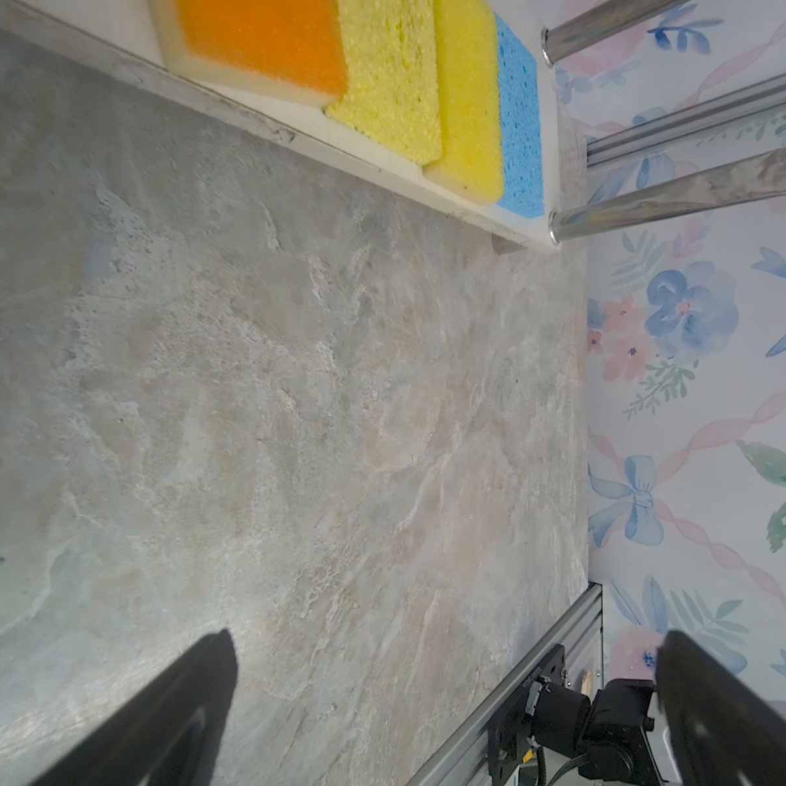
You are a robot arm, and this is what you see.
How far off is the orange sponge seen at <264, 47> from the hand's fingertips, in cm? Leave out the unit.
19.8
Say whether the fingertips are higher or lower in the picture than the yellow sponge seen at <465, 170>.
lower
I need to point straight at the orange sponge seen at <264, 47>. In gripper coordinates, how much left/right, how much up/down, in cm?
left by 6.4; up by 12.5
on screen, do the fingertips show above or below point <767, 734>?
above
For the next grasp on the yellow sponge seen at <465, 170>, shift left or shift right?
right
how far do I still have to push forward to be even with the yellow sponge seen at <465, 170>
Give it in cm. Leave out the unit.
24.5
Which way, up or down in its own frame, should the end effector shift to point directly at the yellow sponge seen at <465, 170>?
up
